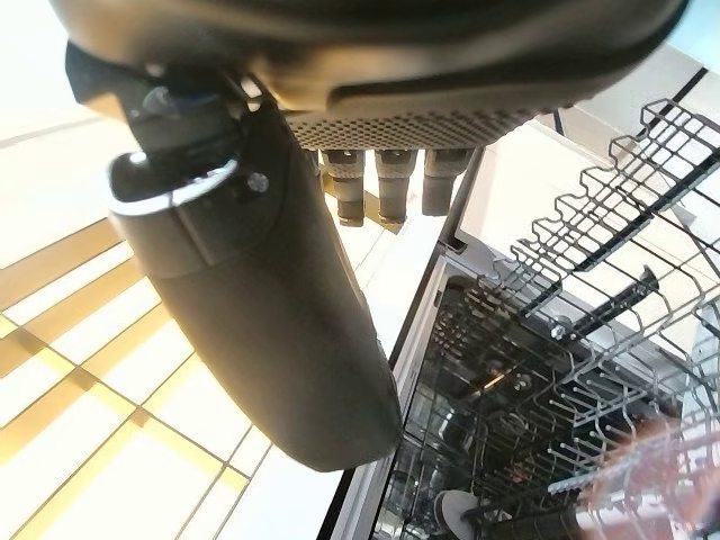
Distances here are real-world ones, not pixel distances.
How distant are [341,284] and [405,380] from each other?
30.7 cm

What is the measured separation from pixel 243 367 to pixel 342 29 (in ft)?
0.193

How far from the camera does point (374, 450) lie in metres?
0.088

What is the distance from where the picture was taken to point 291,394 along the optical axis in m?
0.072

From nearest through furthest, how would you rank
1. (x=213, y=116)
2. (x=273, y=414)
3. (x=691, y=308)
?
(x=213, y=116) < (x=273, y=414) < (x=691, y=308)

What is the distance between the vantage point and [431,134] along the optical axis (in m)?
0.075

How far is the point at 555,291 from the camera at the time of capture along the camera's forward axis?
46.9 cm

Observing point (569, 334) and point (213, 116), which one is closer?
point (213, 116)

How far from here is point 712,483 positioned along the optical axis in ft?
0.863

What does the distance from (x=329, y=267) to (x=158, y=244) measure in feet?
0.096

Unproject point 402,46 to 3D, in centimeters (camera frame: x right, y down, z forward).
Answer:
(0.6, -3.2, 4.6)

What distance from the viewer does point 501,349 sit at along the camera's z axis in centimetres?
54.3

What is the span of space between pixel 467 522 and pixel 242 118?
48.2 centimetres

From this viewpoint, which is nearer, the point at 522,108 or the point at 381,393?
the point at 522,108

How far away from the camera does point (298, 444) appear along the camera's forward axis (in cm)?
8.0

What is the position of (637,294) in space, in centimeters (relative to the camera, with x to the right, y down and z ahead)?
(36.0, 1.6, 44.3)

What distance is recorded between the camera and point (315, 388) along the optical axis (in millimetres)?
72

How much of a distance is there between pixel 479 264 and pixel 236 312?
53.0cm

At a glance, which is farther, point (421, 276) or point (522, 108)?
point (421, 276)

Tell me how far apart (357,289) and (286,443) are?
0.132ft

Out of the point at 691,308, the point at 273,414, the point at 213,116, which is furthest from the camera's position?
the point at 691,308

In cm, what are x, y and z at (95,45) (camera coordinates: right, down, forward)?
(-3.5, -3.1, 4.5)

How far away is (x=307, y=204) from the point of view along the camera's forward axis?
0.200 ft
